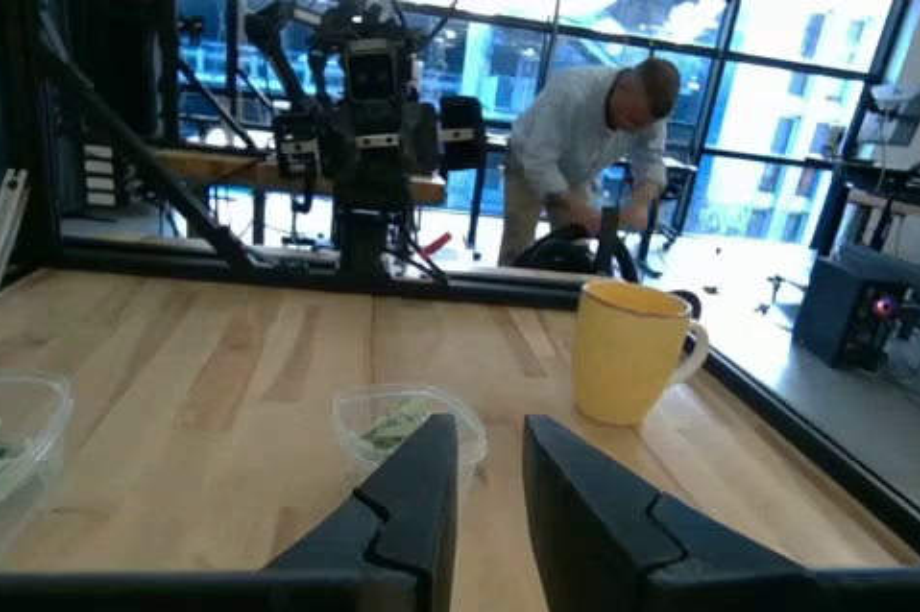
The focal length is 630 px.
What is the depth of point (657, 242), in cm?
470.2
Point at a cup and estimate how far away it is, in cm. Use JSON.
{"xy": [632, 319], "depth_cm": 46.5}
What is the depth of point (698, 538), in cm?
6.4
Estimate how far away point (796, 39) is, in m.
4.34
